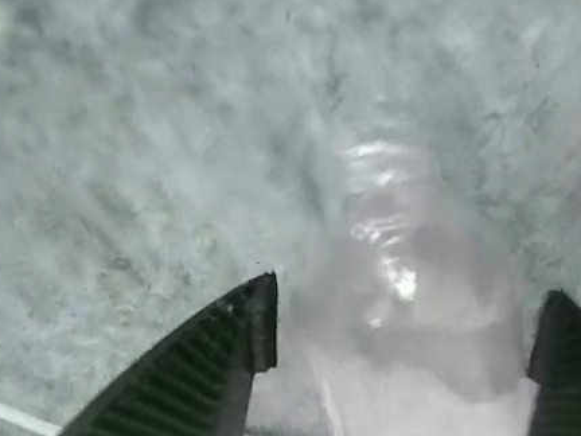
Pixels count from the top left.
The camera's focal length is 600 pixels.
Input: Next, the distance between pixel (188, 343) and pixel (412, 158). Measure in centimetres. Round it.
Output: 6 centimetres
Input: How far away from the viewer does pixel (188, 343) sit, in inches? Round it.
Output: 4 inches
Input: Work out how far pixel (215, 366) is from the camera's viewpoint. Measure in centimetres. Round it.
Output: 11 centimetres
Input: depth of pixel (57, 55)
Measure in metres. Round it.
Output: 0.12 metres
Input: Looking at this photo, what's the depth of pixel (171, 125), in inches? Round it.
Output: 5 inches
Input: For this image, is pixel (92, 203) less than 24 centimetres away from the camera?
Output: yes
